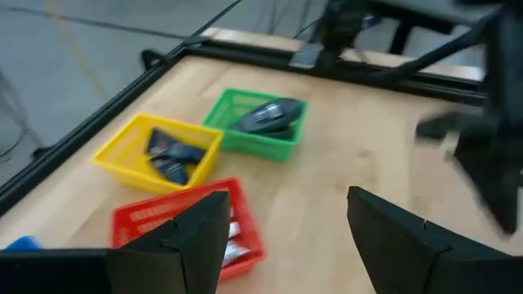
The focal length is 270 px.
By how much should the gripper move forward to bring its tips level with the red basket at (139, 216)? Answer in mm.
174 millimeters
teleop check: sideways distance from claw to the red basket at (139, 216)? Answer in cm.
Left 16 centimeters
